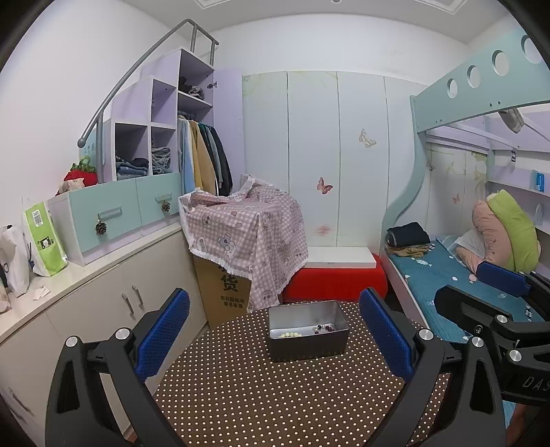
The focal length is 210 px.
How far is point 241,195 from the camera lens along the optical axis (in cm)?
155.2

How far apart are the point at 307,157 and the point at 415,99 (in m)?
1.05

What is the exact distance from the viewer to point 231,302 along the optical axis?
3.895 feet

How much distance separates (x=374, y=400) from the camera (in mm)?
228

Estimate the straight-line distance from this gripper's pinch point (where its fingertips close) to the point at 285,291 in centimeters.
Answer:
144.9

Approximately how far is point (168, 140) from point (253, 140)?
27.82 inches

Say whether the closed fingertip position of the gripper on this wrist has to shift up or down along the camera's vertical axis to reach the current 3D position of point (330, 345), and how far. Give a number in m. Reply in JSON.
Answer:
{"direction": "down", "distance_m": 0.171}

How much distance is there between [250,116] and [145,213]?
113.8 cm

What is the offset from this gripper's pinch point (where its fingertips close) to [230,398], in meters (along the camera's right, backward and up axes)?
(-0.073, -0.129, -0.236)

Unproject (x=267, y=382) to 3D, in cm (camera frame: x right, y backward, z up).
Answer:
(-1.5, -29.4, -25.7)

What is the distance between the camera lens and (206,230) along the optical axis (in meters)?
1.06

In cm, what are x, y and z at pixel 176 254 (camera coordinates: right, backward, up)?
(-52.0, -102.4, -12.8)

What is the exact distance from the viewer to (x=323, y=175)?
5.193 ft

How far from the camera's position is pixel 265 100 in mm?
1490

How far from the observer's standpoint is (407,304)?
0.97 metres

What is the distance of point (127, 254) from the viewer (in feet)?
2.33

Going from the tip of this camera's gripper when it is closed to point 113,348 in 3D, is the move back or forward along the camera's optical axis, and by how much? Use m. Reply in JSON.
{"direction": "back", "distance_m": 0.077}

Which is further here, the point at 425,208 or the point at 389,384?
the point at 425,208

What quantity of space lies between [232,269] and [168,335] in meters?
0.94

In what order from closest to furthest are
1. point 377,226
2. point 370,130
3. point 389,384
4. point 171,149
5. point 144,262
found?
1. point 389,384
2. point 144,262
3. point 171,149
4. point 370,130
5. point 377,226

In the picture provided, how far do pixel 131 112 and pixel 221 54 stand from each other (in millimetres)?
1132

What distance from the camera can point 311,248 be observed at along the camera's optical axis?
1.71m

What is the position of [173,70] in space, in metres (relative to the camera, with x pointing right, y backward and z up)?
(-0.668, -0.966, 1.040)

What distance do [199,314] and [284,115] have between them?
157.3cm

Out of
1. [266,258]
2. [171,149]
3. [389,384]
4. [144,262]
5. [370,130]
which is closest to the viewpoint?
[389,384]

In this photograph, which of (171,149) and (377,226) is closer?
(171,149)

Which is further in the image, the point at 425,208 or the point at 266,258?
the point at 425,208
